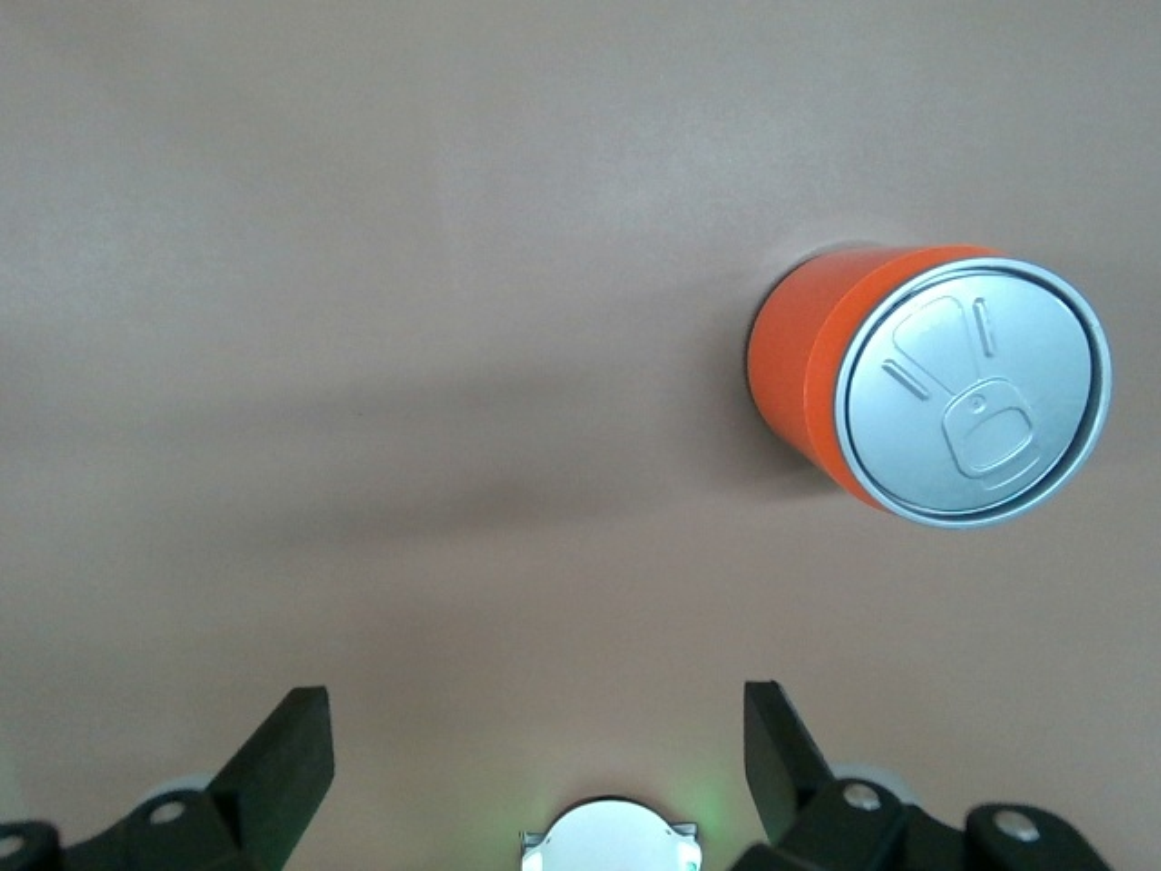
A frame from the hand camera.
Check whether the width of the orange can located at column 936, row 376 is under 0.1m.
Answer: Nope
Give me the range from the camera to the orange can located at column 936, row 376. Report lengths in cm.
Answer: 41.9cm
